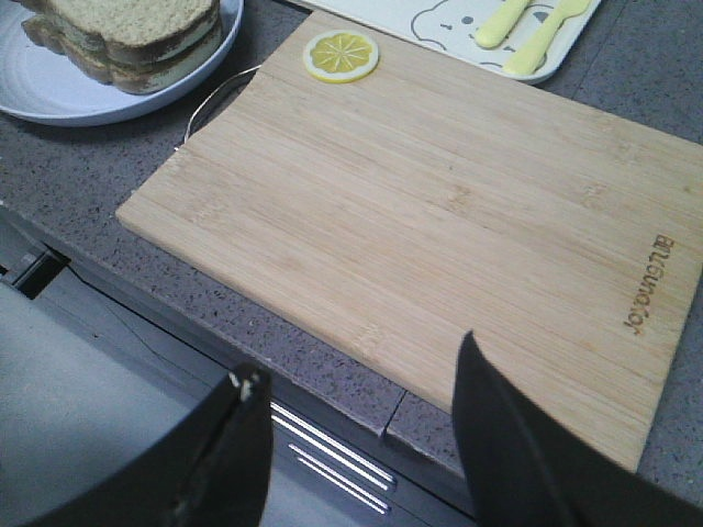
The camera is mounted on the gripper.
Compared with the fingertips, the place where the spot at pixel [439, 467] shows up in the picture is lower.
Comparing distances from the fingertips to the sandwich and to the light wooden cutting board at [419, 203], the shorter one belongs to the light wooden cutting board.
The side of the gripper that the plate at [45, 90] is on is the left.
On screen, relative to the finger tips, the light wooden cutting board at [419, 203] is higher.
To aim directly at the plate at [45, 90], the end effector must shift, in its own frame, up.
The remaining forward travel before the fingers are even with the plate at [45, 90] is 34.7 cm.
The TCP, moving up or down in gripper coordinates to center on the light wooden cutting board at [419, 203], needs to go 2.2 cm down.
